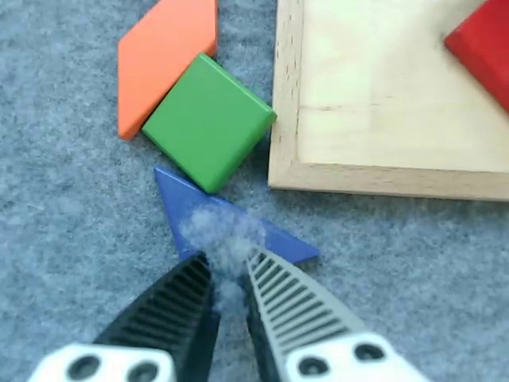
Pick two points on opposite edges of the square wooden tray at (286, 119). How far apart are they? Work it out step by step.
Physical span ~ 8.0 cm
Edge pixels: (273, 91), (495, 100)
Span in the image = sqrt((495 - 273)**2 + (100 - 91)**2) = 222 px
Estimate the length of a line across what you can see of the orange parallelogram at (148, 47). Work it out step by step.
Physical span ~ 2.5 cm
Edge pixels: (130, 29), (178, 77)
Span in the image = sqrt((178 - 130)**2 + (77 - 29)**2) = 68 px
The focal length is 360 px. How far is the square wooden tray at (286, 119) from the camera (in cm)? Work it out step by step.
Distance = focal length * physical span / span in the image = 360 * 8.0 / 222 = 13.0 cm
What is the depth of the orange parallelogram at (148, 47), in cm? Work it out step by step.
Distance = focal length * physical span / span in the image = 360 * 2.5 / 68 = 13.2 cm
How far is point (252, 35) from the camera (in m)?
0.135
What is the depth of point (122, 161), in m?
0.133
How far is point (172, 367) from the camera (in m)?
0.069
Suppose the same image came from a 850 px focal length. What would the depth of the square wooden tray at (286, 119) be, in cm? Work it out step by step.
Distance = focal length * physical span / span in the image = 850 * 8.0 / 222 = 30.6 cm
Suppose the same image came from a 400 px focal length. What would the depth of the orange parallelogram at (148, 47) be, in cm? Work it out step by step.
Distance = focal length * physical span / span in the image = 400 * 2.5 / 68 = 14.7 cm
